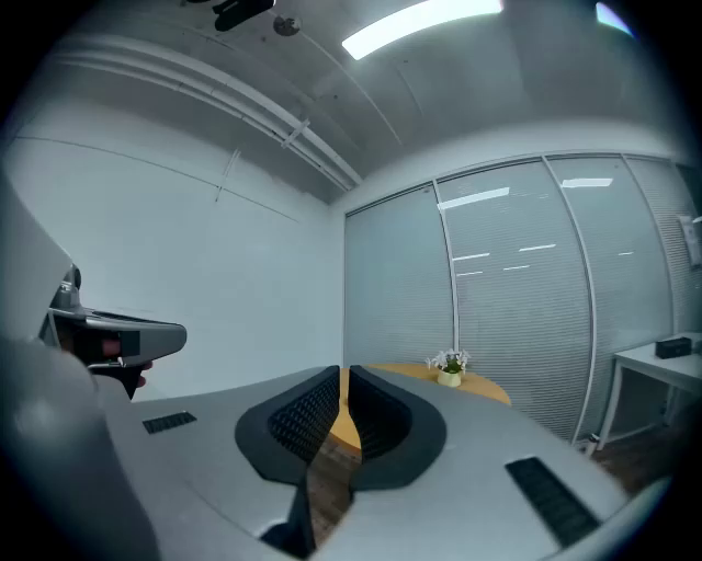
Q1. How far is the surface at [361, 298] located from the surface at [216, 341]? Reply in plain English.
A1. Between the surface at [361, 298] and the surface at [216, 341], the distance is 1.25 metres.

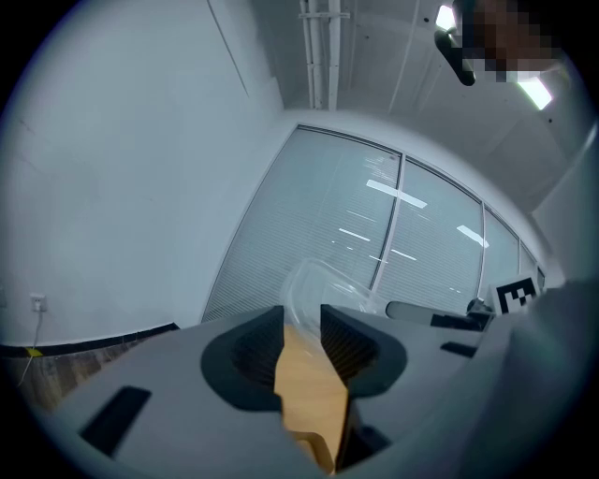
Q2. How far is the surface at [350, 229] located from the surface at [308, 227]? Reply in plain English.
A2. Between the surface at [350, 229] and the surface at [308, 227], the distance is 0.28 metres.

